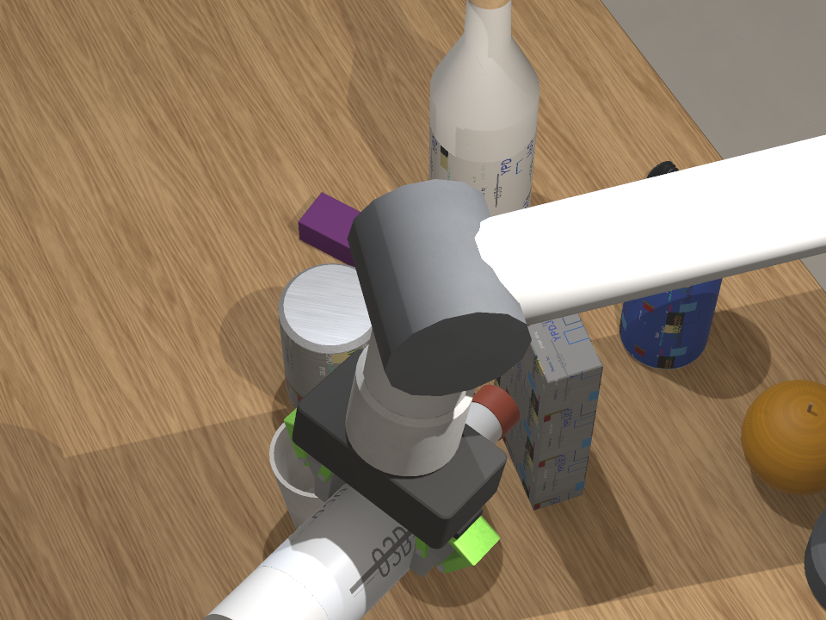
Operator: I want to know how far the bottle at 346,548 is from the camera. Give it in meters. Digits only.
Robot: 1.1
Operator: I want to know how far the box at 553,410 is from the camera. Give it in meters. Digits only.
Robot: 1.3
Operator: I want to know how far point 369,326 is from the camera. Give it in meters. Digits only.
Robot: 1.3
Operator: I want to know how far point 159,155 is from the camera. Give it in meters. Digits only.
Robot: 1.6
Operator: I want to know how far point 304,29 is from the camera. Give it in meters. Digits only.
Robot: 1.6
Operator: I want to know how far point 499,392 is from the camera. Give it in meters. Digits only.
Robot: 1.2
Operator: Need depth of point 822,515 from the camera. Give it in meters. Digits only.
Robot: 1.4
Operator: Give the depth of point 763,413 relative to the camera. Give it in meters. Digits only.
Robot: 1.4
